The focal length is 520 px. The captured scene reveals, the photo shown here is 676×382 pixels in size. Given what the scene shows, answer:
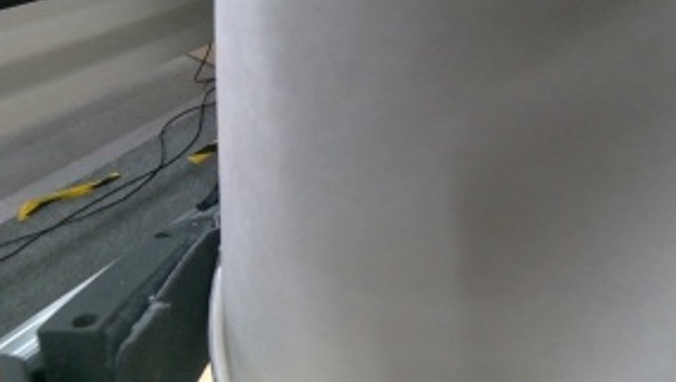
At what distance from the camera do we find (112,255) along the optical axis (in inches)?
55.53

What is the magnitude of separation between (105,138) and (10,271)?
0.584 m

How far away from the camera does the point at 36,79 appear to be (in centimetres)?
141.8

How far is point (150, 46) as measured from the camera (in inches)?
65.89

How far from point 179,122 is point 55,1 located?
599mm

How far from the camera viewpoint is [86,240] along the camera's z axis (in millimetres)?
1444

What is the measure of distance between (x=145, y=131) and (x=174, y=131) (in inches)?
3.66

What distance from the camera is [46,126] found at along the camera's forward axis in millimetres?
1814

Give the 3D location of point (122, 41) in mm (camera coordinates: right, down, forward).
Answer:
(-625, -436, 1579)

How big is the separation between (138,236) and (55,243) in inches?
8.06

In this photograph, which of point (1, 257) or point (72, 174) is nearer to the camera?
point (1, 257)

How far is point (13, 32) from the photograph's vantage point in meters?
1.318

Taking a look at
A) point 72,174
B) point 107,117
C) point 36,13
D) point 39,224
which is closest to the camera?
point 36,13

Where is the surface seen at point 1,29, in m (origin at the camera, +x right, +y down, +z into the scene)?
(-0.786, -0.378, 1.294)

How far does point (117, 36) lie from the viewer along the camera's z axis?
155.6 cm

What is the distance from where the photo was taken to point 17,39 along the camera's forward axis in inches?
52.44

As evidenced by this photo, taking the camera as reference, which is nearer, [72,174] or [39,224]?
[39,224]
